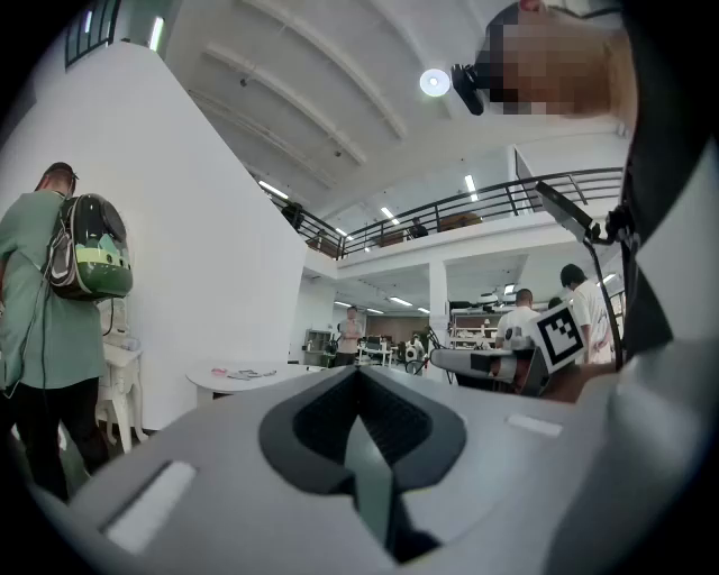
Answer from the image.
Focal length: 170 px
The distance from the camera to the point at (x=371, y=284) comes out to four hundred ninety-four centimetres.
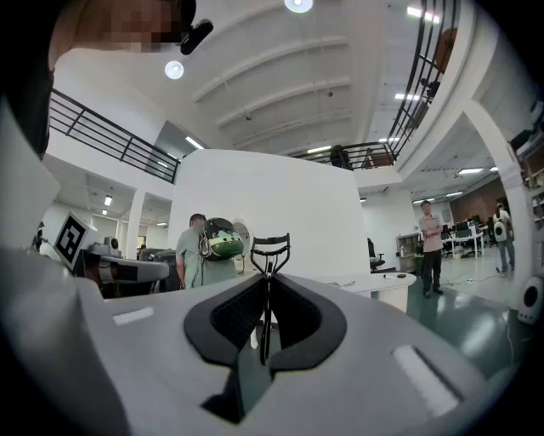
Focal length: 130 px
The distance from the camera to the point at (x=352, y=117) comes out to four hundred four centimetres.
